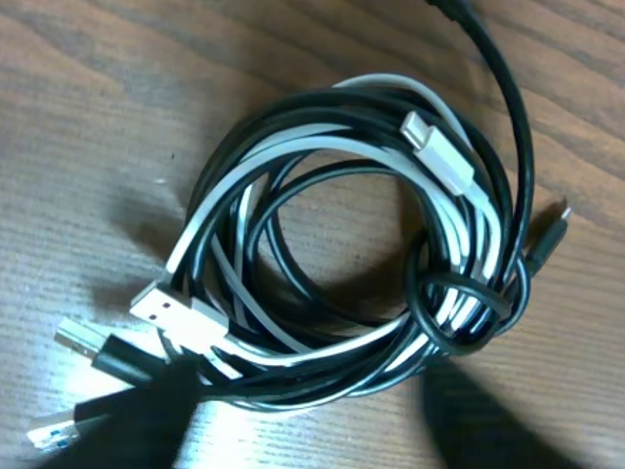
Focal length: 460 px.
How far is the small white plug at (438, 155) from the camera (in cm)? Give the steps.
Physical size: about 2.4 cm
Endpoints: (405, 119), (469, 187)
Size in pixels = sqrt((469 - 405)^2 + (187 - 119)^2) = 93 px
Depth = focal length * physical size / size in pixels = 460 * 2.4 / 93 = 11.9 cm
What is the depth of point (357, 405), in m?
0.190
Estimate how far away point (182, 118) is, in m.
0.156
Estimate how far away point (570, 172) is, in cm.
18.2
